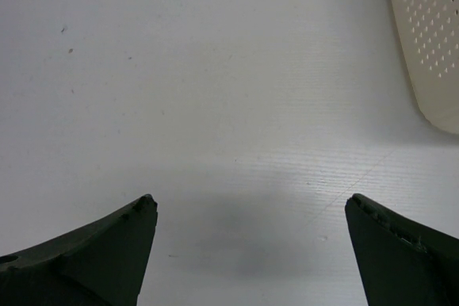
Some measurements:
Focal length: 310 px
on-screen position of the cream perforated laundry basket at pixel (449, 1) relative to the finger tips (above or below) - Above.
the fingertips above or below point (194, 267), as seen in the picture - Above.
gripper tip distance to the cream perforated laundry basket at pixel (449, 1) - 7.8 in.
